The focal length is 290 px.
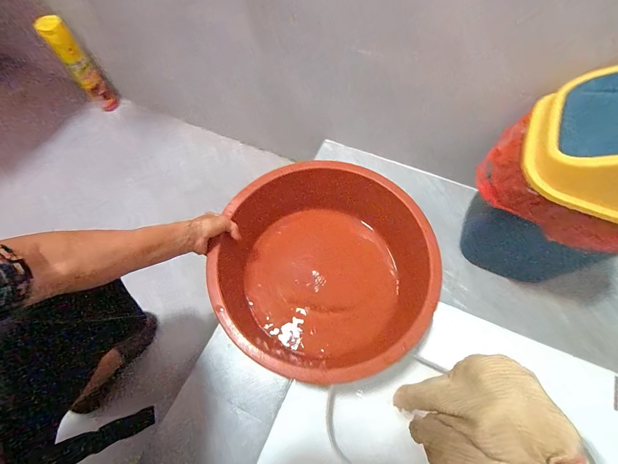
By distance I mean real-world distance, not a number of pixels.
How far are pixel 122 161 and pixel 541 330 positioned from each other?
3.953 feet

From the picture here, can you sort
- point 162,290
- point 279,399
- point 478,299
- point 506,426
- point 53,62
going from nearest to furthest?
point 506,426
point 279,399
point 478,299
point 162,290
point 53,62

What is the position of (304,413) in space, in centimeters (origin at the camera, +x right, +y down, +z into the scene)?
(-0.8, 31.6, 51.3)

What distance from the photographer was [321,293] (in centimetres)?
59.4

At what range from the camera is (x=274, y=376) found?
0.54 metres

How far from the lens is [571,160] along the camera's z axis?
353 millimetres

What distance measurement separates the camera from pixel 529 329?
0.55 m

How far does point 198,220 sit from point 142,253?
3.82 inches

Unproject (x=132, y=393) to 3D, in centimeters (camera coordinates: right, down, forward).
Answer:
(-37.7, 34.4, 62.8)

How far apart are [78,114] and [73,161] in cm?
19.1

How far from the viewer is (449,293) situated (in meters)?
0.59

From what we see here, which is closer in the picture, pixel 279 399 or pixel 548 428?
pixel 548 428

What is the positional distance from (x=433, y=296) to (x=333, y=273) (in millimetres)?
201

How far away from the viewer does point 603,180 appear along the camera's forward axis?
1.120 ft

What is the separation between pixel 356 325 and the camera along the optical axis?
550 mm

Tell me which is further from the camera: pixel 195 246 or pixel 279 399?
pixel 279 399

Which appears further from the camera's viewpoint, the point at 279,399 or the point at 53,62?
the point at 53,62

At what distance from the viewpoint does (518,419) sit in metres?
0.22

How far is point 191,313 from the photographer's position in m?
0.74

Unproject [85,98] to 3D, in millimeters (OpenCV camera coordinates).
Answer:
(-765, -455, 1008)

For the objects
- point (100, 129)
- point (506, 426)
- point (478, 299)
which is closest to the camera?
point (506, 426)

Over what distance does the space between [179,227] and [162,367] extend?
41.5cm

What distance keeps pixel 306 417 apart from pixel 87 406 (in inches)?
17.84
